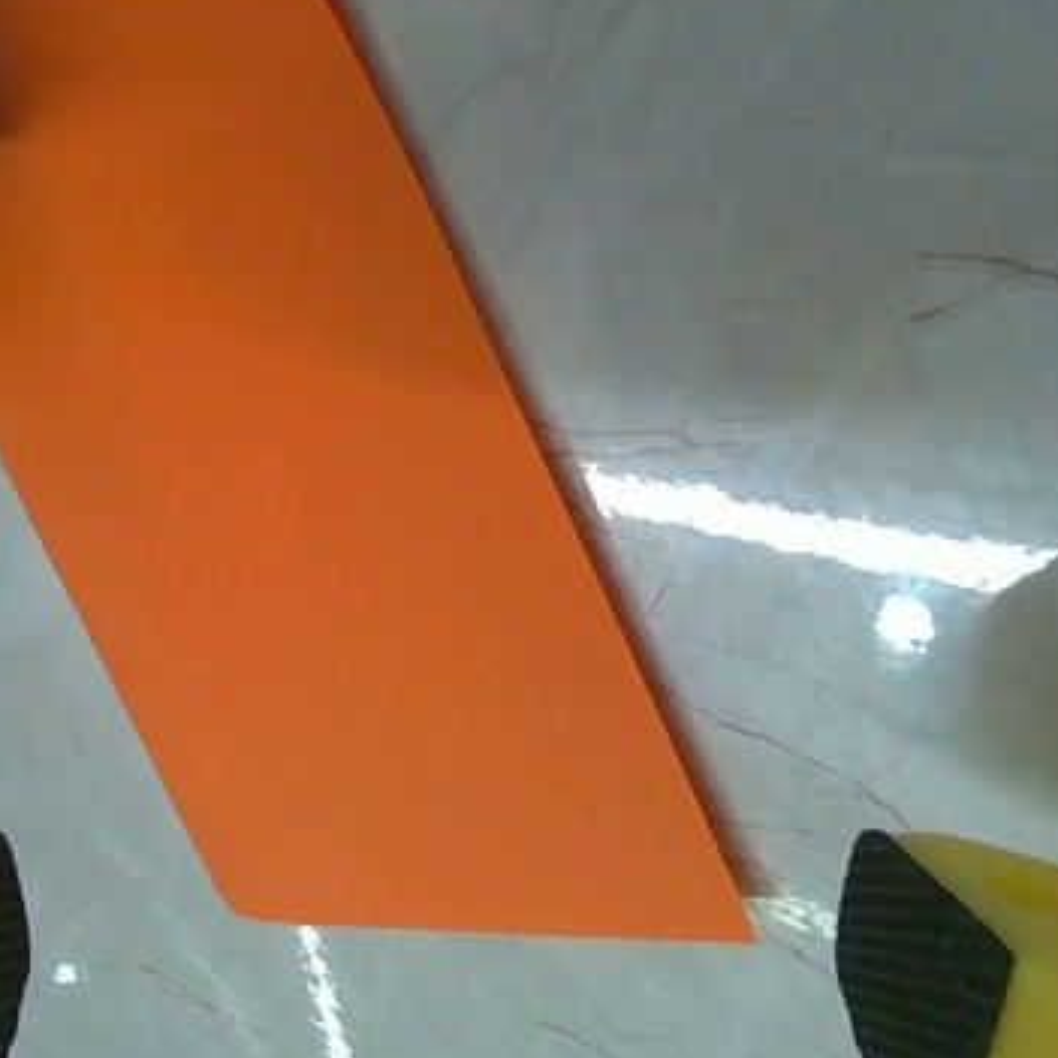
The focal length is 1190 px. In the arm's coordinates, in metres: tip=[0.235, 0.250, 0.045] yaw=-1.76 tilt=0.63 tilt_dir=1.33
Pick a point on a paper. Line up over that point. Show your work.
Paper: pixel (275, 471)
Spot straight below the gripper: (647, 666)
Offset right in the image ≈ -0.051 m
Offset up in the image ≈ 0.009 m
Image right, in the arm's axes = (cos(yaw), sin(yaw)) = (cos(-1.76), sin(-1.76)) = (-0.188, -0.982)
Image up, in the arm's axes = (-sin(yaw), cos(yaw)) = (0.982, -0.188)
Move = offset right · image right + offset up · image up = -0.051 · (-0.188, -0.982) + 0.009 · (0.982, -0.188) = (0.018, 0.048) m
Target = tip + move = (0.235, 0.250) + (0.018, 0.048) = (0.253, 0.298) m
Length of the move = √(0.018² + 0.048²) = 0.051 m
Lined up already (within 0.02 m)? 0.051 ≥ 0.02, so no
